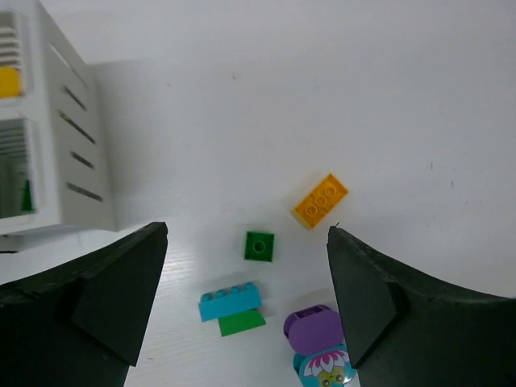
Input: Which one, the orange brick located at (321, 200) or the yellow lego located at (8, 81), is closer to the gripper's fingertips?
Output: orange brick
Input: If the robot picked up the white bin located at (76, 161), would it need to carry it left or right to reach the orange brick located at (321, 200)?
Output: right
Input: In the camera image, is the yellow lego located at (8, 81) up or down from the white bin located at (76, 161)?
Output: up
